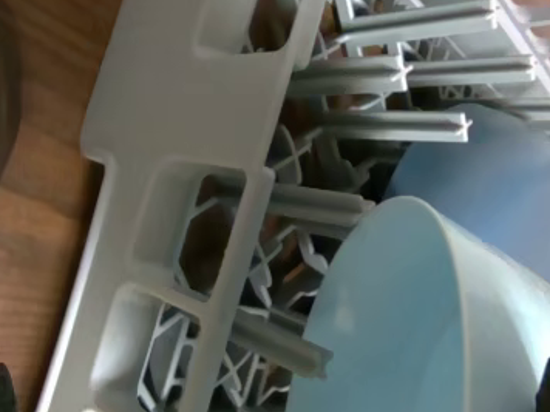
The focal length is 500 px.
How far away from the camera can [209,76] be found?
0.497 feet

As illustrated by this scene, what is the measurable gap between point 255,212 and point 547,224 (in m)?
0.217

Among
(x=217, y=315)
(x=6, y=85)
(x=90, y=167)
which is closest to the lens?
(x=217, y=315)

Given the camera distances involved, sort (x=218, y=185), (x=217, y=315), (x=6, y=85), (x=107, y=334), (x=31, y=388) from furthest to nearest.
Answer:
(x=218, y=185)
(x=6, y=85)
(x=107, y=334)
(x=217, y=315)
(x=31, y=388)

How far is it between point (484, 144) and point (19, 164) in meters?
0.206

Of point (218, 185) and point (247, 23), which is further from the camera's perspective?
point (218, 185)

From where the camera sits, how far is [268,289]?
0.264 meters

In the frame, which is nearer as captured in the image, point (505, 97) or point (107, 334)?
point (107, 334)

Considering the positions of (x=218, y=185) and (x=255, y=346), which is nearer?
(x=255, y=346)

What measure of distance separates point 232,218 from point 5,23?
0.121 m

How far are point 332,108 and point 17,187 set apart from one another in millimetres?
160

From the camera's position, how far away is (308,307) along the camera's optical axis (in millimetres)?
278

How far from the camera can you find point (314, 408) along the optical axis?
0.566 ft

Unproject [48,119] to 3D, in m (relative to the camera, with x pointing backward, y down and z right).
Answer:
(-0.188, -0.032, -0.084)

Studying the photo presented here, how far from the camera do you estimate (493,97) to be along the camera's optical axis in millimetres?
393

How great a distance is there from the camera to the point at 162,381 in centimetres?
21.8

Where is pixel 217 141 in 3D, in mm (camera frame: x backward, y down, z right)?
(-141, -18, -16)

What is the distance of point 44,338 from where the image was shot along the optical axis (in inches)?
7.76

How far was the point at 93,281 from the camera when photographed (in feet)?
0.537

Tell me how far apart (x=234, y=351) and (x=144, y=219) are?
0.359 ft

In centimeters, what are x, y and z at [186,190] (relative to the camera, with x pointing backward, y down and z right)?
(-15.8, -0.5, -2.8)

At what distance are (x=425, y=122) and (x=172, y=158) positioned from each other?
0.124 m

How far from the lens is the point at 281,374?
0.270m
